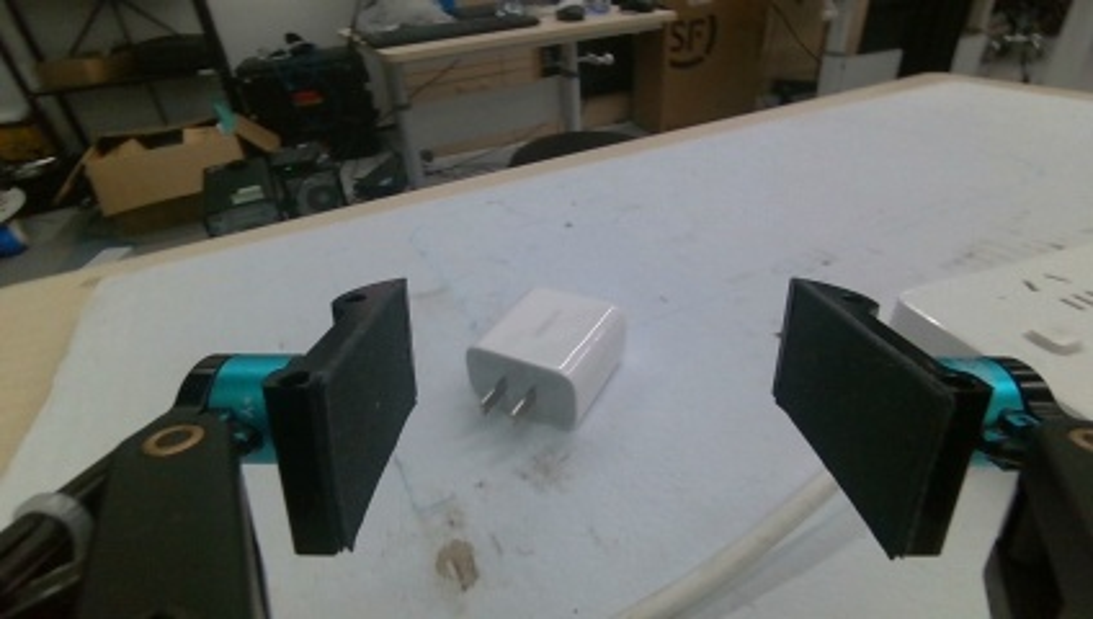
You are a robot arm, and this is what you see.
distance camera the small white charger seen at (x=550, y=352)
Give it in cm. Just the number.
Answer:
20
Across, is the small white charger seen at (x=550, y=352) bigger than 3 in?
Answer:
Nope
